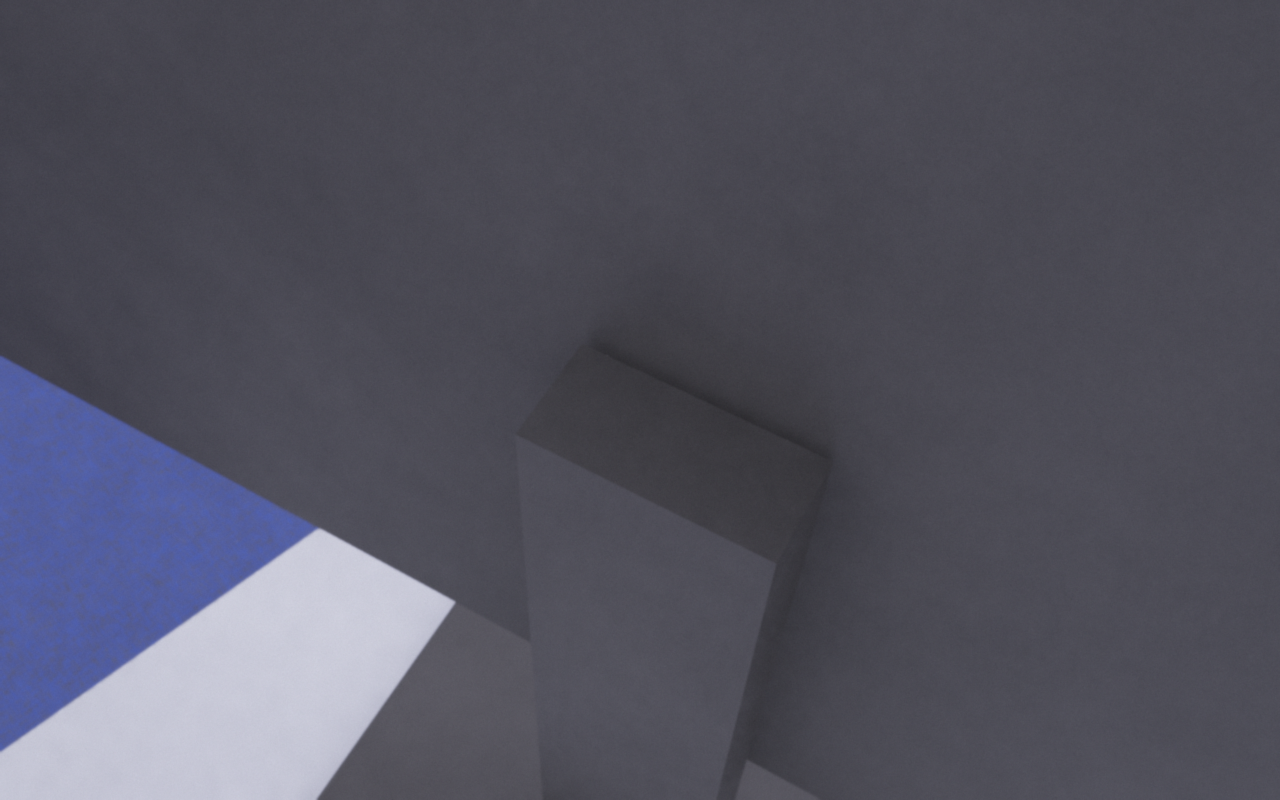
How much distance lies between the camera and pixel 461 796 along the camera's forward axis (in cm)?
48.4

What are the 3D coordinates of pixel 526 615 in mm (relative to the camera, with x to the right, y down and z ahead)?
(-33, 63, 392)

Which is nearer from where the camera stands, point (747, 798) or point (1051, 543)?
point (1051, 543)

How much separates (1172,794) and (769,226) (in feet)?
0.523

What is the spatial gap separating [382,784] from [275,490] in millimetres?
131

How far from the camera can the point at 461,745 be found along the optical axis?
495 mm

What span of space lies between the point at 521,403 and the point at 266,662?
0.893ft

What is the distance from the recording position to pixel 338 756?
1.644 feet

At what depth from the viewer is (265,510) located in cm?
144.7

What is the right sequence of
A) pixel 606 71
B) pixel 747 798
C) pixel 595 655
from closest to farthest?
pixel 606 71
pixel 595 655
pixel 747 798

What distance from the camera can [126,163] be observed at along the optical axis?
31.0cm

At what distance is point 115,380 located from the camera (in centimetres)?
42.1

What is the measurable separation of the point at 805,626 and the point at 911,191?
0.142 metres

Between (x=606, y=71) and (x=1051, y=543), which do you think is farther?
(x=1051, y=543)

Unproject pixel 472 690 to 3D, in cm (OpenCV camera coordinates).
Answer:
(-6.4, 11.1, 50.7)

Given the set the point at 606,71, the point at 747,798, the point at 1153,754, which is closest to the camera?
the point at 606,71

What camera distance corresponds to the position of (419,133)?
244mm

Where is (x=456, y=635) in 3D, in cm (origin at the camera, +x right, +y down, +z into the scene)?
(-7.2, 9.2, 52.0)

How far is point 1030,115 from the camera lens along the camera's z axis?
174 millimetres

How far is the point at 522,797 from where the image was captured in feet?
1.590

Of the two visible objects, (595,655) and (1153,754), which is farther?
(595,655)

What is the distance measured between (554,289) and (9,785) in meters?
0.356

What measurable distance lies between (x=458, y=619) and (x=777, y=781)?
138 millimetres
